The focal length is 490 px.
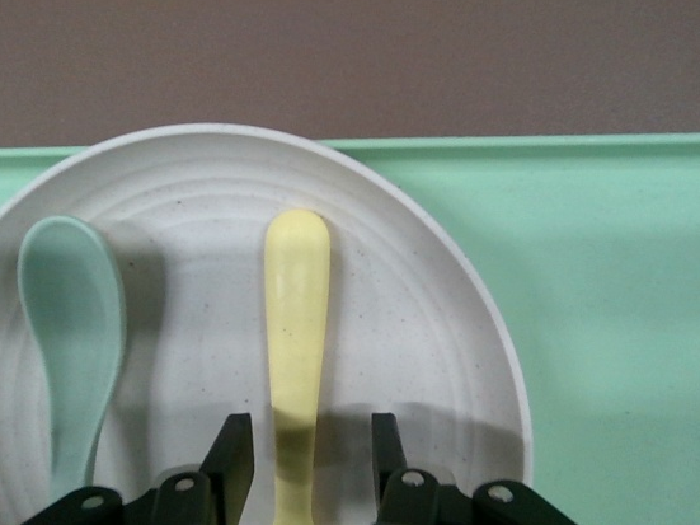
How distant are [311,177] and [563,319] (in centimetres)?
9.6

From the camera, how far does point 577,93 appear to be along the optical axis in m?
0.167

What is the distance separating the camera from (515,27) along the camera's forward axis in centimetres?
16.9

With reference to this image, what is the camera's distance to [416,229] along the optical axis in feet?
0.504

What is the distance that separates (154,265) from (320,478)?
0.313ft

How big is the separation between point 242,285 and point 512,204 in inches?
3.84

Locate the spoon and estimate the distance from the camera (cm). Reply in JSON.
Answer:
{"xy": [71, 334], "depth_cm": 16.5}

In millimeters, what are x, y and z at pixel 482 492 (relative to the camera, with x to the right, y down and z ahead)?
(29, 51, 110)

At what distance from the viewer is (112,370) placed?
0.538 feet

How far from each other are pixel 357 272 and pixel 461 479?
77 mm

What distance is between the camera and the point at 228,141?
152 mm

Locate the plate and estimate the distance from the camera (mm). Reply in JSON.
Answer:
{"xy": [442, 334], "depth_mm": 165}

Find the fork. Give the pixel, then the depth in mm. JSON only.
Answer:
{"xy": [296, 347], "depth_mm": 163}

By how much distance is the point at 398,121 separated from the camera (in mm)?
173

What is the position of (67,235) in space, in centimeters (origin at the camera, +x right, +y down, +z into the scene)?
(-9.4, -0.9, 16.2)

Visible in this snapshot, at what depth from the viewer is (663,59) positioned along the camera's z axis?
0.164 metres

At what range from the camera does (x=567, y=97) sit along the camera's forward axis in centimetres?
16.7
